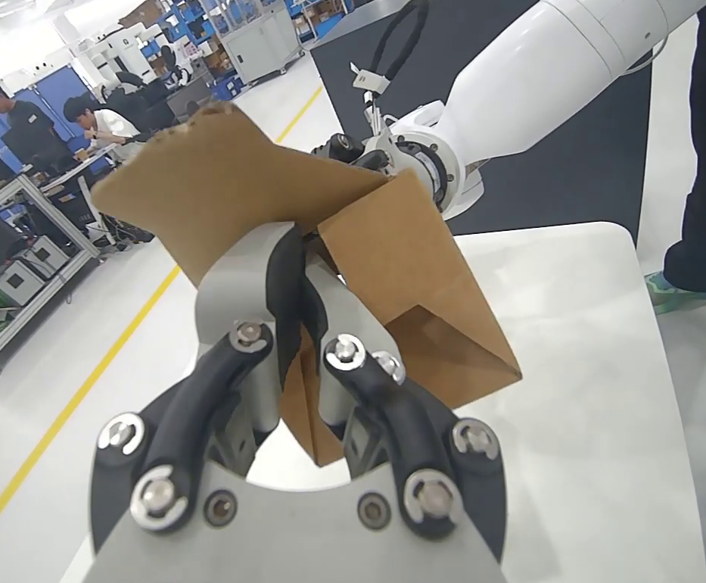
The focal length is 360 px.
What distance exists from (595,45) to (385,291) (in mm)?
270

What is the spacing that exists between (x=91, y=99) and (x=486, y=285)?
140.27 inches

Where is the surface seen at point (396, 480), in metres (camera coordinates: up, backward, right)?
(-0.033, -0.067, 0.007)

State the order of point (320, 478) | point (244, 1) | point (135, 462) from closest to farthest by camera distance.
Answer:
point (135, 462)
point (320, 478)
point (244, 1)

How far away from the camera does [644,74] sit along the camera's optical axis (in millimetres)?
779

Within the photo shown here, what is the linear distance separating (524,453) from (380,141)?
0.30 m

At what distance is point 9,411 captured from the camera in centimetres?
181.9

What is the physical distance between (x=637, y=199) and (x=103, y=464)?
1.28 metres

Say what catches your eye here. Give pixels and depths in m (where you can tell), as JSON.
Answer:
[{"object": "small white tag", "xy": [362, 77]}, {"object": "carton", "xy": [415, 277], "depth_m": 0.120}]

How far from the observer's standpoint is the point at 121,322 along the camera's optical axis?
6.611ft

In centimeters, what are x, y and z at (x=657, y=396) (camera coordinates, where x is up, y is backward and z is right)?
(-8.9, -33.9, 25.8)

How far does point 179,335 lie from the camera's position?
1.74 m

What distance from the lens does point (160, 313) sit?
1.94 meters

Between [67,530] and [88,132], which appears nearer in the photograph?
[67,530]

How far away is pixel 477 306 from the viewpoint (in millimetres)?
124

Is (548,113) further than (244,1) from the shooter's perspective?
No

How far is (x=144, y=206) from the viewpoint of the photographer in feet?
0.32

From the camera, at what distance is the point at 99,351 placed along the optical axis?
6.211 feet
